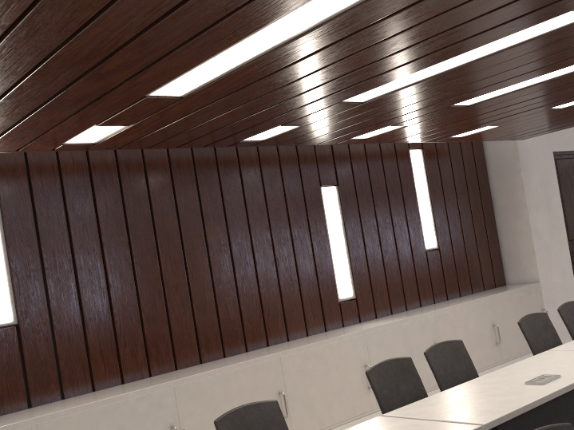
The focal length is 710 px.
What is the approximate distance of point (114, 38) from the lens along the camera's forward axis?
2.57m

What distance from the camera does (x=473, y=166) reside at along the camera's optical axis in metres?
7.98

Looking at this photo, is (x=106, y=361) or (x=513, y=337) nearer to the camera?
(x=106, y=361)

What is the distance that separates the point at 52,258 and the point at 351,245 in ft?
9.32

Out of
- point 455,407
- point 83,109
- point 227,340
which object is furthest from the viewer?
point 227,340

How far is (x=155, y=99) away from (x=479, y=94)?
230 cm

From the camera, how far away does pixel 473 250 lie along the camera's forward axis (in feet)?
25.5

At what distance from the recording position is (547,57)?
13.1 feet

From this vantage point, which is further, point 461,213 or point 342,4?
point 461,213

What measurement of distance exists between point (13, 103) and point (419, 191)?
16.1ft

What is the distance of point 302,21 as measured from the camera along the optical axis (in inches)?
108

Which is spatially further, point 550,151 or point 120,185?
point 550,151

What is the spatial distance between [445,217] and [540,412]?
4.46 meters

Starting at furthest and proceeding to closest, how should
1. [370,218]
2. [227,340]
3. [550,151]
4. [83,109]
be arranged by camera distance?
[550,151]
[370,218]
[227,340]
[83,109]

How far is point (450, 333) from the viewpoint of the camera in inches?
262

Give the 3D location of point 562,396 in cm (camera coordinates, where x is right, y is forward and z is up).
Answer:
(131, 333, -86)

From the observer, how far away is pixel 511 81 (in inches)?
177

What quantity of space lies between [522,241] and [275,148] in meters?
3.34

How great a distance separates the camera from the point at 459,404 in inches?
129

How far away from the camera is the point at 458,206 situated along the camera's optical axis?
771cm

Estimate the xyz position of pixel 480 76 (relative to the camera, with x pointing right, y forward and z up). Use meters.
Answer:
(1.14, 4.21, 0.81)

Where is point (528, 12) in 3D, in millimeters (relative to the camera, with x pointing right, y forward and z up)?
(1031, 3072, 866)

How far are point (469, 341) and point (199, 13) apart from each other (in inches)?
204
